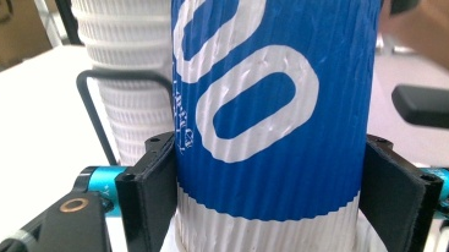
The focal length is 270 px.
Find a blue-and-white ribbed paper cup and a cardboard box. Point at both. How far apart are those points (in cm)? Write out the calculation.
Blue-and-white ribbed paper cup: pixel (274, 56), depth: about 6.5 cm
Cardboard box: pixel (15, 39), depth: about 196.7 cm
Offset in the image plane: about 186.3 cm
Depth offset = 196.7 - 6.5 = 190.2 cm
Straight-line distance = sqrt(offset in the image plane^2 + depth offset^2) = sqrt(186.3^2 + 190.2^2) = 266.2 cm
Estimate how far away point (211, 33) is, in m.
0.067
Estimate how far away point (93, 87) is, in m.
0.186
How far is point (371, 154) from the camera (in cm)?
8.8
